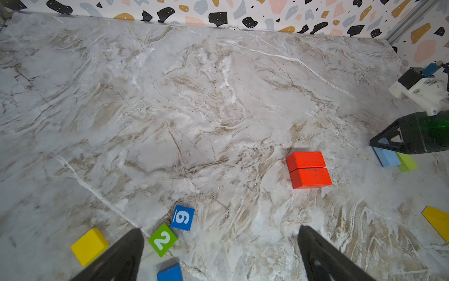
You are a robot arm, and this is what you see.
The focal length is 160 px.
**Question:** Is the gripper currently to the right of the blue cube @ (183, 216), so that it must move left?
**Answer:** yes

**Question:** Is the plain blue block @ (172, 270) positioned to the left or right of the gripper in this frame?
**Answer:** left

**Question:** What side-to-side motion aligns the claw with the yellow cube @ (88, 248)?
**Answer:** 6.9 in to the left

**Question:** Range to the green cube @ (164, 238)?
**Answer:** approx. 8.9 in

**Question:** left or right of the gripper, the green cube @ (164, 238)?
**Answer:** left

**Question:** What lateral correction lines the TCP up with the light blue block @ (387, 156)?
**Answer:** 14.4 in to the right

**Question:** Ignoring left-right and up-down, how far ahead of the fingers along the tool axis is the yellow cube @ (88, 248)?
**Answer:** approx. 2.9 in

